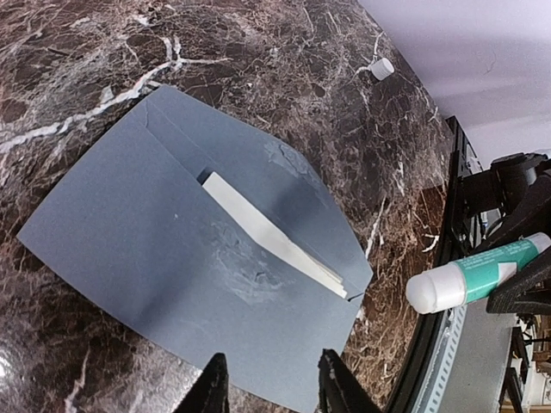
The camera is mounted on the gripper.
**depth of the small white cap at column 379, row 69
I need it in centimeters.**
33.3 cm

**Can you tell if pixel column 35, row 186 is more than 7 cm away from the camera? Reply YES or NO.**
YES

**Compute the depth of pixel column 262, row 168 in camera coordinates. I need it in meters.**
0.201 m

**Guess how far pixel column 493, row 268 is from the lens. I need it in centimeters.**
11.1 cm

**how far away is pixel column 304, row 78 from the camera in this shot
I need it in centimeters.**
25.6 cm

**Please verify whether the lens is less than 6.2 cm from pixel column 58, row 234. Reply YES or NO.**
NO

